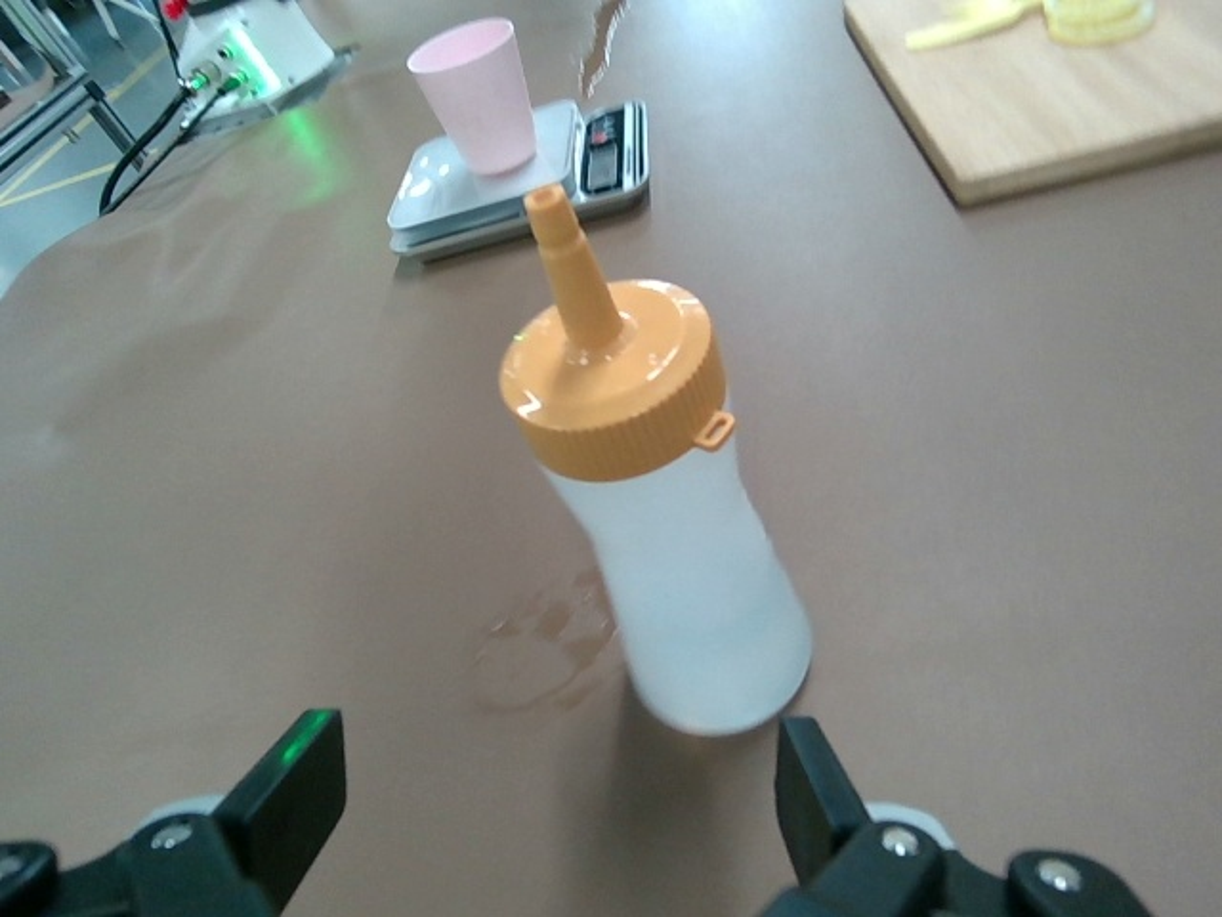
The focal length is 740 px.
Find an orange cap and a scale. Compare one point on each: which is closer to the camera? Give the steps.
Orange cap: pixel (613, 381), depth ≈ 16.3 cm
Scale: pixel (447, 211), depth ≈ 53.9 cm
Comparison: 16.3 < 53.9
Closer to the camera: orange cap
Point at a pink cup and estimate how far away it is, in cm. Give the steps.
Pixel: (468, 75)
Edges: (432, 109), (525, 88)
Size in the image = √((525 − 432)² + (109 − 88)²) = 95 px
Real size ≈ 6.7 cm
Distance = focal length × real size / size in the image = 740 × 6.7 / 95 = 52.2 cm
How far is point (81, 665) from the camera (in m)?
0.385
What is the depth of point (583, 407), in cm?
16.2
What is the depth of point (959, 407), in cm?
33.4
